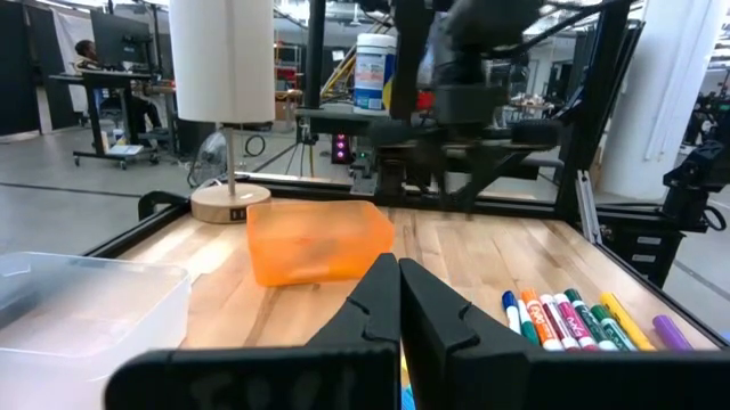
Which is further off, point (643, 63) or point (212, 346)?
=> Point (643, 63)
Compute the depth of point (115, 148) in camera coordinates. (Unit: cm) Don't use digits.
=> Three hundred eighteen centimetres
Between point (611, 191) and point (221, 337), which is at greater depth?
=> Point (611, 191)
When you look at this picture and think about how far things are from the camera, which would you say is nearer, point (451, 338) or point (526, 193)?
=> Point (451, 338)
